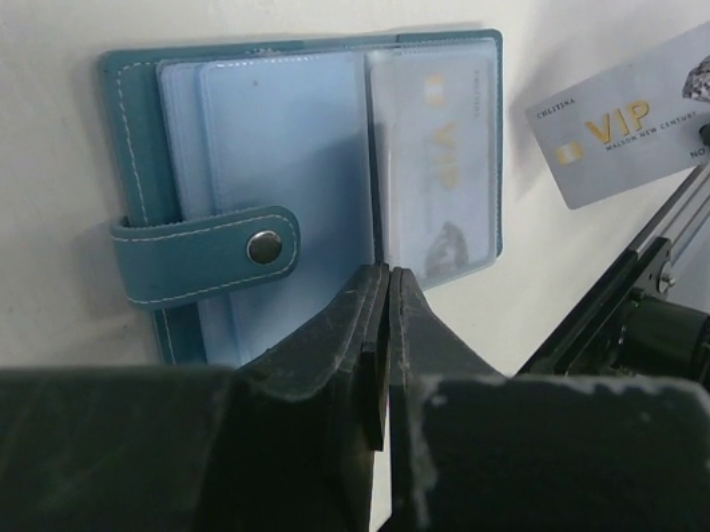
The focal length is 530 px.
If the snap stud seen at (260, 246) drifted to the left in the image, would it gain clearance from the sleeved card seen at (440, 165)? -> yes
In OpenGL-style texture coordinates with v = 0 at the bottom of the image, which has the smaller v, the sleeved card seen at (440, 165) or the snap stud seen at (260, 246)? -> the snap stud
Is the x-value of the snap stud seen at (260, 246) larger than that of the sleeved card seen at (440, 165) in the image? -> no
